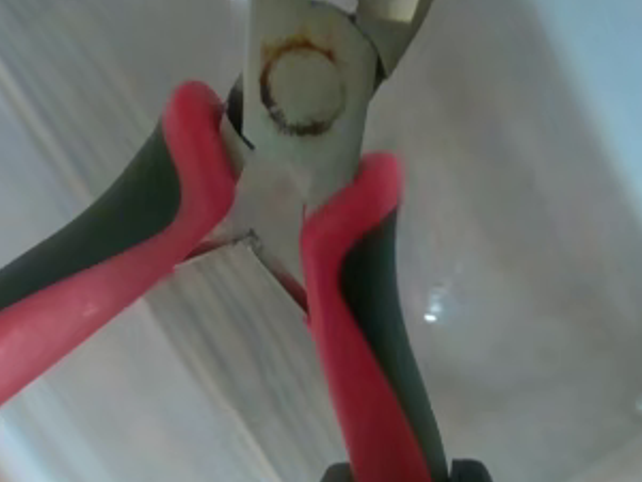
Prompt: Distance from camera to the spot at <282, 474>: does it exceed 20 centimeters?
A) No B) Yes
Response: B

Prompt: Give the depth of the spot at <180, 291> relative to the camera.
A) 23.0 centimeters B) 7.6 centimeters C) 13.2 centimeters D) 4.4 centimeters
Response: A

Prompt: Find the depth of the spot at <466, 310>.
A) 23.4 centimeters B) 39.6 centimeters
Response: A

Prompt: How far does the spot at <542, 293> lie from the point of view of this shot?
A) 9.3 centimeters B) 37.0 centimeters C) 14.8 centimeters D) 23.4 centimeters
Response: D

